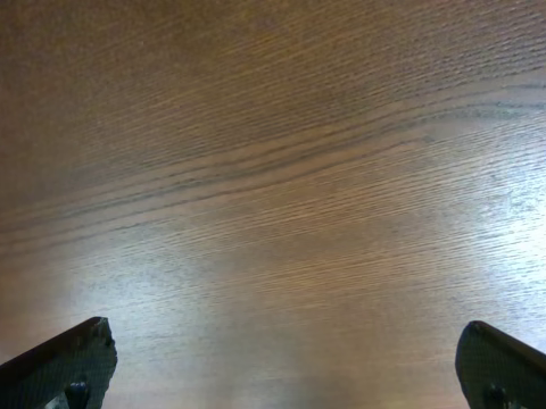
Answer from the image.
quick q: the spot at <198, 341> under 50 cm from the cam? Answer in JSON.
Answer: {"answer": true}
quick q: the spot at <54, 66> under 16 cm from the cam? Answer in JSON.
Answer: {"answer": false}
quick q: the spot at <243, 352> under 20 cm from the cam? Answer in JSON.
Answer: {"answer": false}
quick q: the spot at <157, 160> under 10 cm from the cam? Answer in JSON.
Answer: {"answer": false}
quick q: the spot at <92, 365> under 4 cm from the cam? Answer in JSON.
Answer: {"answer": false}
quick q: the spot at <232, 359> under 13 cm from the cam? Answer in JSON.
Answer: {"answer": false}
